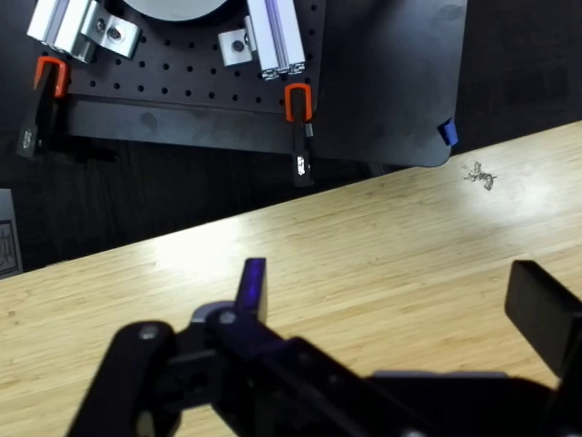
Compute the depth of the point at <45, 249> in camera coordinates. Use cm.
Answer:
roughly 133.5 cm
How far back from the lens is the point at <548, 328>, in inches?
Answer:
roughly 5.2 in
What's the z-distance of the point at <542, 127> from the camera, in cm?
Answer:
roughly 130.5 cm
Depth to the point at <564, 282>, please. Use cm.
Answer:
roughly 56.6 cm
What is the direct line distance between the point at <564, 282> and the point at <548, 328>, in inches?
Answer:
roughly 20.4 in
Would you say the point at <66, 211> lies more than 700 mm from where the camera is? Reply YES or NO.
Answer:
YES
